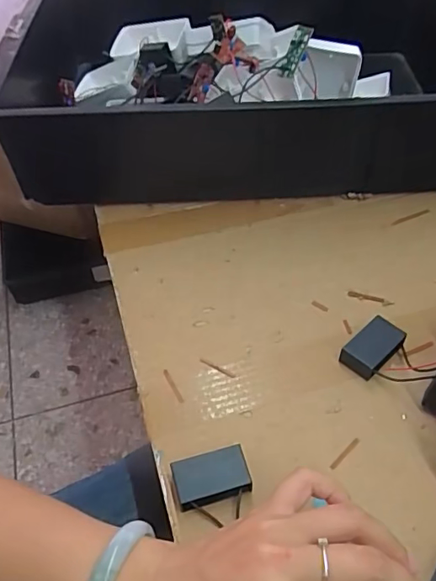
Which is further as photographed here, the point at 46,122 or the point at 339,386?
the point at 46,122

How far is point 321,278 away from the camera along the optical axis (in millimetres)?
448

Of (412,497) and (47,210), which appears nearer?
(412,497)

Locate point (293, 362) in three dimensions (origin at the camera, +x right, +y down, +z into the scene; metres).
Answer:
(0.060, 0.058, 0.391)

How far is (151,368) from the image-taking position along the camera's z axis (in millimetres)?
388

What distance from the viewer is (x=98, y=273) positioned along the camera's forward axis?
1484 mm

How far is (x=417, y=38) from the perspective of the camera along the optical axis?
28.66 inches

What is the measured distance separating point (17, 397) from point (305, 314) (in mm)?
1059

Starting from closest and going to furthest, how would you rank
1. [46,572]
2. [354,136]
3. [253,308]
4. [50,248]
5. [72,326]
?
1. [46,572]
2. [253,308]
3. [354,136]
4. [72,326]
5. [50,248]

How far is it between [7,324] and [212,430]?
1227mm

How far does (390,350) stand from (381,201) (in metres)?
0.208

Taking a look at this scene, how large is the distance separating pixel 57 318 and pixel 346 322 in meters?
1.143

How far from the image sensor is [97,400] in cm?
124.7

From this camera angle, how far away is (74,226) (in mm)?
1483

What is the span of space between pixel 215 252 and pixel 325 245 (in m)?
0.105

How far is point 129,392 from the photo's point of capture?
125.3cm

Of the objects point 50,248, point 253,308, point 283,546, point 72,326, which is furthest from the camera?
point 50,248

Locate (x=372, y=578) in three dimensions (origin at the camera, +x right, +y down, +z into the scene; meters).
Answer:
(0.070, 0.130, 0.210)

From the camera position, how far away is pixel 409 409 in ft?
1.164

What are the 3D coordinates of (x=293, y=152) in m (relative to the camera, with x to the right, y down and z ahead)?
(0.072, -0.129, 0.489)

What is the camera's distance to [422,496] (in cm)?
30.9

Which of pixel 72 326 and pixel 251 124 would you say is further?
pixel 72 326

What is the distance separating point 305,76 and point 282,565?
0.432 meters
